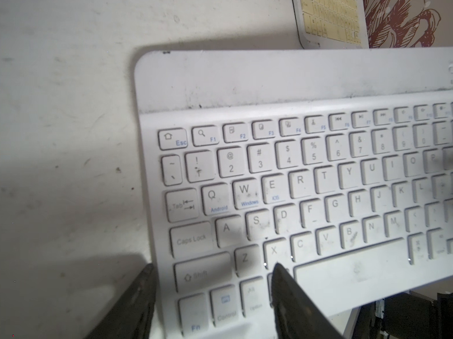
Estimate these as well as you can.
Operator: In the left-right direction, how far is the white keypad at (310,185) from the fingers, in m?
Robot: Right by 0.056m.
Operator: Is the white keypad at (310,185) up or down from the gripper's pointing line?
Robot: Up.
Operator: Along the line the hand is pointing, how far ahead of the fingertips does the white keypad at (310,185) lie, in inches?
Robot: 1.2in.
